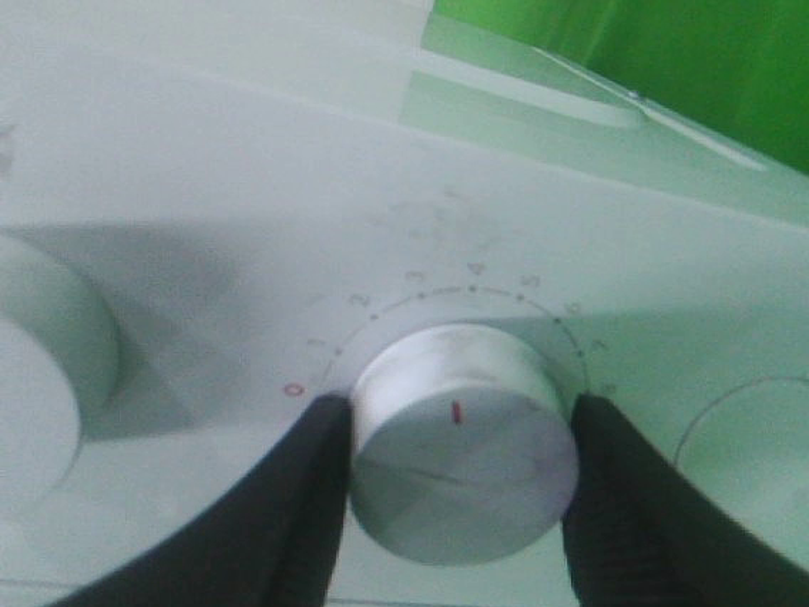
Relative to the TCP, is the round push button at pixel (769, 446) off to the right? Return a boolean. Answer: True
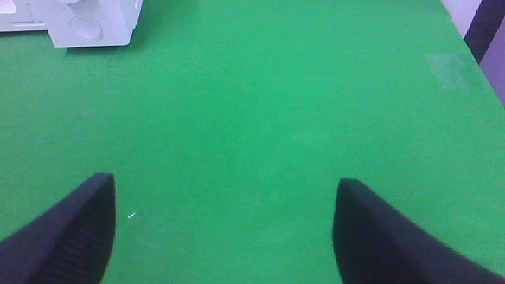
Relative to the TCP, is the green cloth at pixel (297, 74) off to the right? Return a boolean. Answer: True
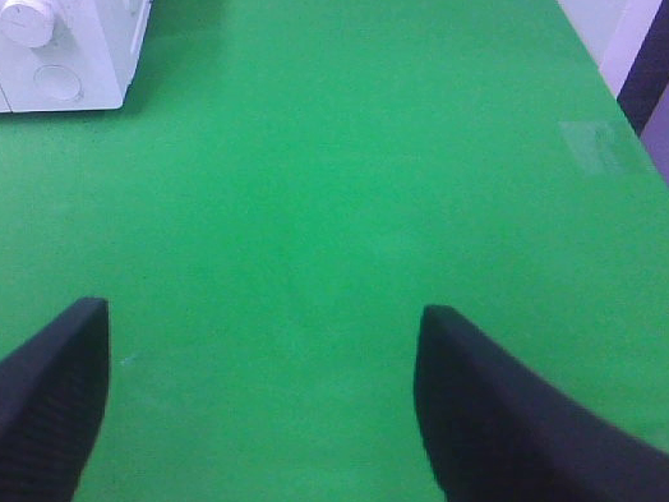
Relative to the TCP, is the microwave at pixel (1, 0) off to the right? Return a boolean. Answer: False
